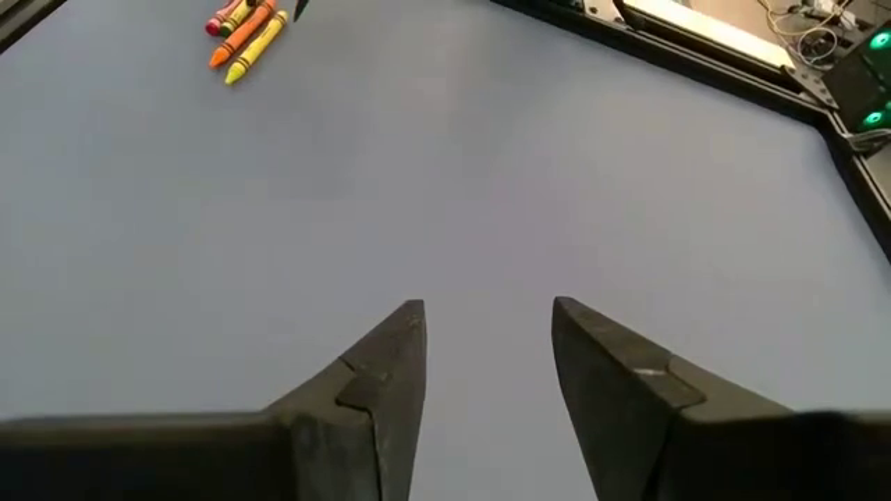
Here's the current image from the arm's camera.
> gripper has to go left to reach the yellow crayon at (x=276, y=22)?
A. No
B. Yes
B
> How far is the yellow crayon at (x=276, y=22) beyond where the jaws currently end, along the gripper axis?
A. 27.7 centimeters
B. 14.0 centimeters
A
